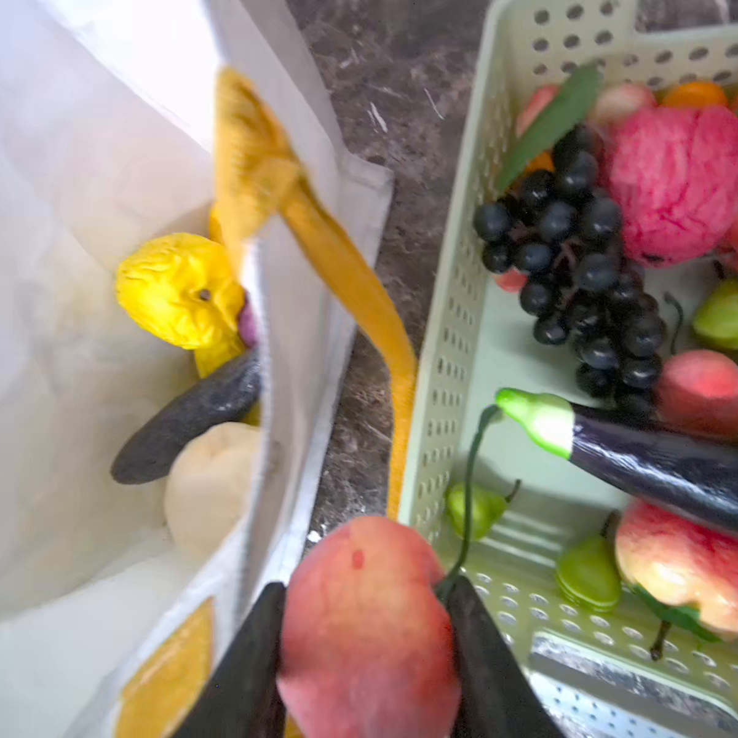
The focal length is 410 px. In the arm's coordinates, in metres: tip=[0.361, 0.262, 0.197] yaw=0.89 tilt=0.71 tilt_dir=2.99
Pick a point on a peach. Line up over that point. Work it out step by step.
Peach: at (366, 659)
Spot straight below the gripper: (363, 600)
Error right in the picture ≈ 0.009 m
Error up in the picture ≈ 0.000 m
Picture right, in the arm's axes = (cos(yaw), sin(yaw)) = (cos(0.89), sin(0.89)) = (0.629, 0.777)
Picture up, in the arm's axes = (-sin(yaw), cos(yaw)) = (-0.777, 0.629)
Move = error right × picture right + error up × picture up = 0.009 × (0.629, 0.777) + 0.000 × (-0.777, 0.629) = (0.006, 0.007) m
New position = tip + move = (0.361, 0.262) + (0.006, 0.007) = (0.367, 0.269) m
Length of the move = √(0.006² + 0.007²) = 0.009 m
Already lined up (within 0.02 m)? 0.009 < 0.02, so yes
